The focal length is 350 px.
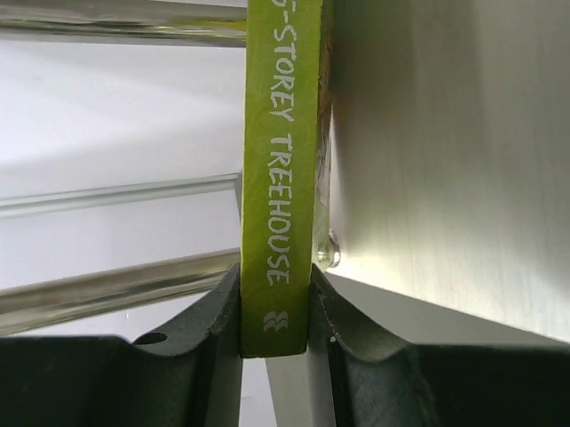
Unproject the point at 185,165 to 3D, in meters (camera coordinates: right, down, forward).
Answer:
(-0.181, -0.092, 0.636)

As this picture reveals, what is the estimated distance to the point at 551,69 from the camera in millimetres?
106

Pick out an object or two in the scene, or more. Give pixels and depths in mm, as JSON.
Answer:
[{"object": "upright lime-green book", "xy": [278, 160], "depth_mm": 100}]

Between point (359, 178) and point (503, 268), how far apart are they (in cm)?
9.7

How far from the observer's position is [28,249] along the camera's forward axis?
0.623 m

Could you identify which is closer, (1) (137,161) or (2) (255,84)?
(2) (255,84)

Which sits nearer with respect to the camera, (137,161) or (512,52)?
(512,52)

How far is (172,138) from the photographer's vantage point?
0.479 metres

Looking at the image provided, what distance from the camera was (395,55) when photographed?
16.5cm

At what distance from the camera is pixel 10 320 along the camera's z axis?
0.592ft

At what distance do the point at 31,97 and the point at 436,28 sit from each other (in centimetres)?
33.5

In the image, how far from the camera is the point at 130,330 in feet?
2.191

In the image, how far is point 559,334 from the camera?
0.115 meters

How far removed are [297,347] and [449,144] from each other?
0.102 m

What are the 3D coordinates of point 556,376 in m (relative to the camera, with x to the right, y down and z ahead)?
(0.025, 0.015, 0.032)

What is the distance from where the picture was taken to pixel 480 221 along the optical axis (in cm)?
13.7

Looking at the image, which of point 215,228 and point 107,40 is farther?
point 215,228

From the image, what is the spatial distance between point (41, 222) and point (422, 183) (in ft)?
2.286
